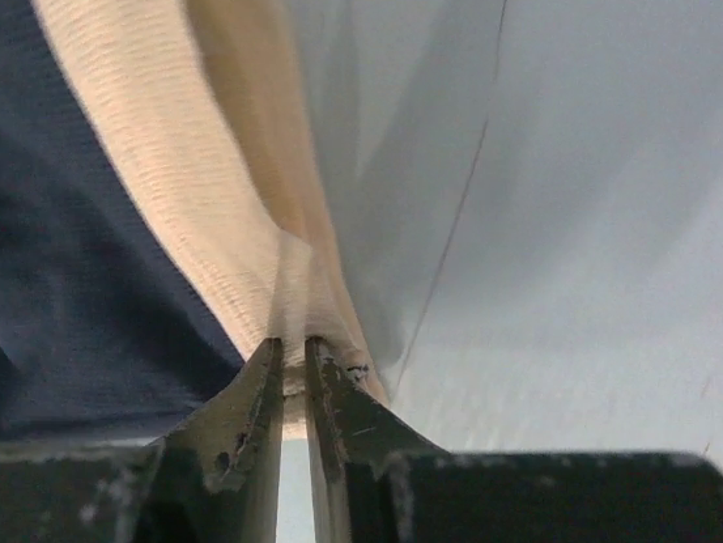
What is the distance between the camera and pixel (426,76)?
[1] 11.8 inches
[2] 18.6 inches
[3] 4.7 inches
[4] 7.4 inches
=> 3
distance from camera to pixel (20,255)?
[1] 14.2 inches
[2] 6.5 inches
=> 2
Now find how far pixel (426,76) is from pixel (286,274).
[1] 1.2 inches
[2] 2.1 inches
=> 2
Farther one, pixel (208,0) or pixel (552,363)?
[1] pixel (208,0)
[2] pixel (552,363)
=> 2
Quick one: depth of pixel (690,156)?
[1] 3.0 inches
[2] 4.4 inches
=> 2
depth of pixel (154,56)
[1] 4.8 inches
[2] 8.7 inches
=> 1
Estimate, in the real 3D scene, the distance from pixel (154,56) to pixel (552,363).
[1] 4.5 inches
[2] 6.7 inches
=> 1
